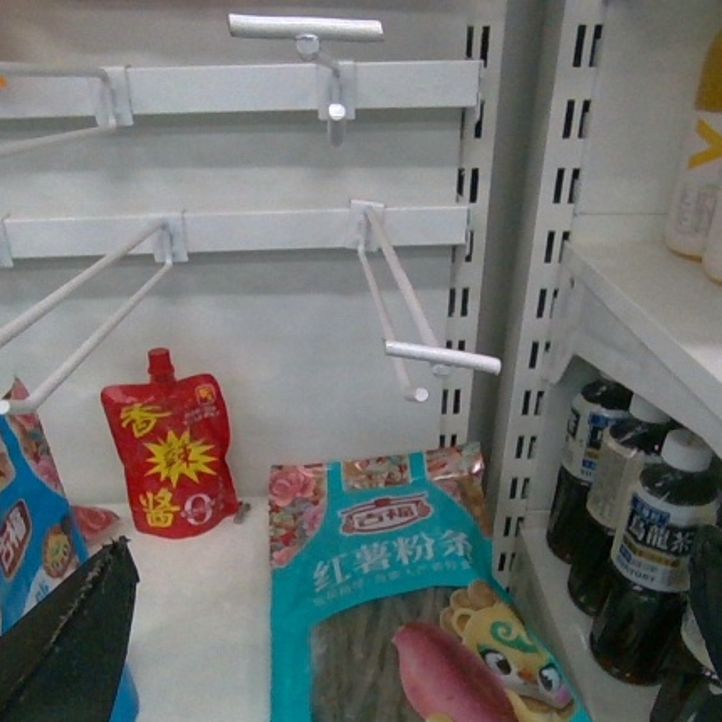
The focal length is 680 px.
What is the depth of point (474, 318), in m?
0.596
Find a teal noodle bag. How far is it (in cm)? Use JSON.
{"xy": [417, 689], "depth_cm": 40.9}
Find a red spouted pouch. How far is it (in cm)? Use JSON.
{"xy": [170, 429], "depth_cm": 56.3}
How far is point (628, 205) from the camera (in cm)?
53.8
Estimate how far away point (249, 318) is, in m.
0.566
